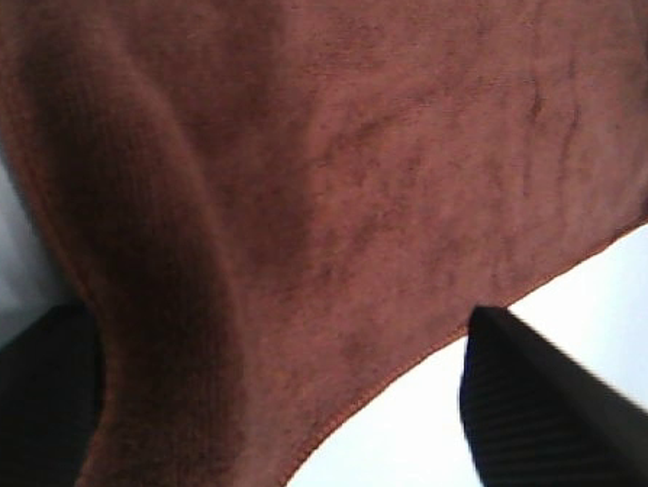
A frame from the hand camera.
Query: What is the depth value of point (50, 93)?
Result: Roughly 10.7 cm.
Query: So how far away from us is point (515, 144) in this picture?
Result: Roughly 23.1 cm.
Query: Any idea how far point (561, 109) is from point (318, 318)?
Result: Roughly 13.3 cm.
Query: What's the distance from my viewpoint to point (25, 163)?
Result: Roughly 10.7 cm.
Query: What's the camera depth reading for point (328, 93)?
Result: Roughly 15.7 cm.
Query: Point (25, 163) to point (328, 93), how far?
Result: Roughly 7.2 cm.
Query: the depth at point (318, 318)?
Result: Roughly 17.1 cm.
